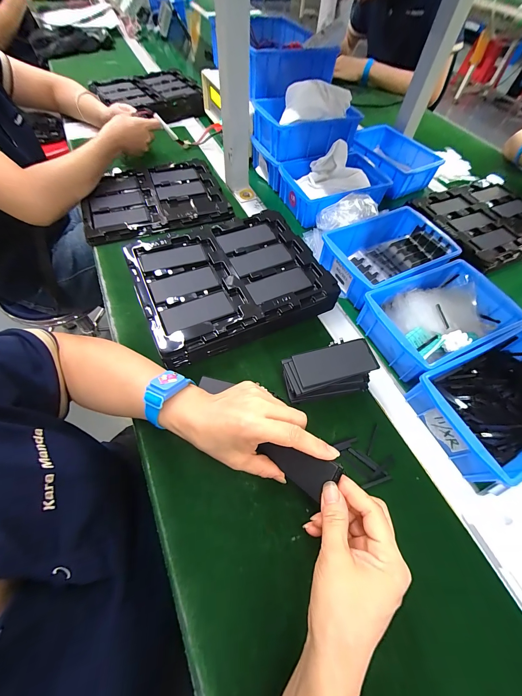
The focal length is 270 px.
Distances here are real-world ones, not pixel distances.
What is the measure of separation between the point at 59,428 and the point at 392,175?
2.430ft

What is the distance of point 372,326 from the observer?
41.0 cm

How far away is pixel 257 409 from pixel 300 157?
0.556 m

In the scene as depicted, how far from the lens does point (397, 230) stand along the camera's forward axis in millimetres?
519

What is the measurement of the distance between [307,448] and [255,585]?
15.5 centimetres

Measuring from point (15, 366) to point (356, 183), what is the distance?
0.650 m

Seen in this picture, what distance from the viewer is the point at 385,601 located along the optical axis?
18.4 cm

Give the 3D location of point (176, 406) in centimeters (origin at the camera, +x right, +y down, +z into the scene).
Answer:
(-8.5, 5.9, 27.5)

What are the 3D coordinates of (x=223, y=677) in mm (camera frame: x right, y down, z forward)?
(-32, 282, 232)

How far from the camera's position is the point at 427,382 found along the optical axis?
322mm

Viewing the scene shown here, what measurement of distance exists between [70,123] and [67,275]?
41.1 centimetres

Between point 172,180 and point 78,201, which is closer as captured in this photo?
point 78,201

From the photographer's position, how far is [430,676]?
243mm

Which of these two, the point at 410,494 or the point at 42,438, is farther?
the point at 410,494

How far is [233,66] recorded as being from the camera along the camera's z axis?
1.651 feet

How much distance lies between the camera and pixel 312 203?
1.668 ft

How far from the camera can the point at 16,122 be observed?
650mm

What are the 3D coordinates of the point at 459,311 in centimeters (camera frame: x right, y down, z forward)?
(30.5, -5.6, 41.5)

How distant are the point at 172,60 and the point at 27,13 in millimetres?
883

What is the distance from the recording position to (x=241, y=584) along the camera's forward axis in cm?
26.5

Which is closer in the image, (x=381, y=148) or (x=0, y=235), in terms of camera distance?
(x=0, y=235)

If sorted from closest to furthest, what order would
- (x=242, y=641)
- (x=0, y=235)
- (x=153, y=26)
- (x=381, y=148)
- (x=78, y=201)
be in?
(x=242, y=641) → (x=78, y=201) → (x=0, y=235) → (x=381, y=148) → (x=153, y=26)

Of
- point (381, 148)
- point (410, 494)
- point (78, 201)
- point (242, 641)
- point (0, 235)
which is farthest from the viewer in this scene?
point (381, 148)
